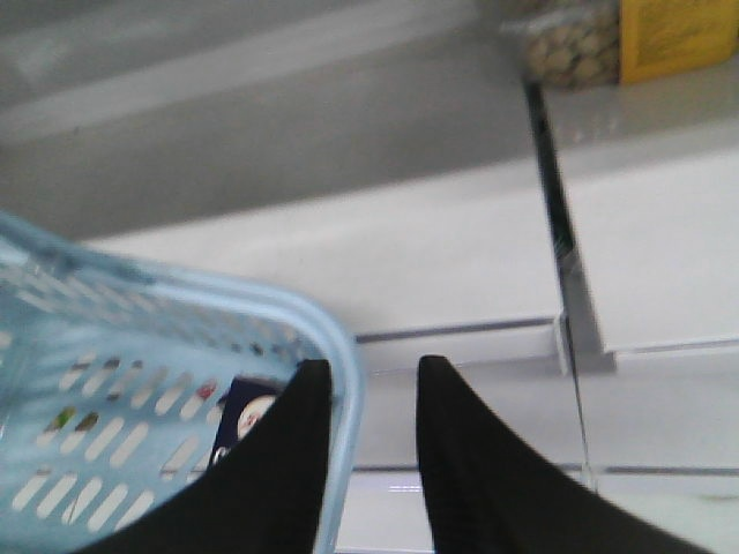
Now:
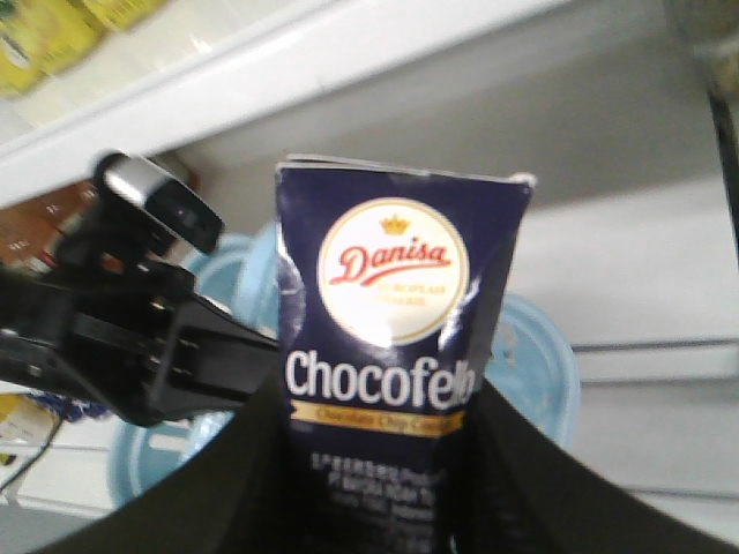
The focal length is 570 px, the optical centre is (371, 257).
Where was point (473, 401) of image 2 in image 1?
on the gripper
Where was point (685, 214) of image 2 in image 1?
[496, 200]
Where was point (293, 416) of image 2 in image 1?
moved
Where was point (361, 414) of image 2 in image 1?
out of view
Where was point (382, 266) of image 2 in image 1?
out of view
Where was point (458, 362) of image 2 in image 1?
moved
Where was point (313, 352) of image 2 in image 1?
out of view
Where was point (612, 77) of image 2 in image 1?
[432, 61]
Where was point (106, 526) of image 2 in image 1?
on the gripper
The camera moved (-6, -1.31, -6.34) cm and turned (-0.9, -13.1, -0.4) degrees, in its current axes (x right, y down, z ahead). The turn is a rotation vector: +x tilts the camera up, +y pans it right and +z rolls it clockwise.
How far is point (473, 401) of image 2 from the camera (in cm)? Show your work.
In image 1: it moves with the camera, so can't triangulate
Depth ≈ 9.1 cm
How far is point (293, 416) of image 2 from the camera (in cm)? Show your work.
In image 1: it moved, so can't triangulate
Depth ≈ 8.8 cm
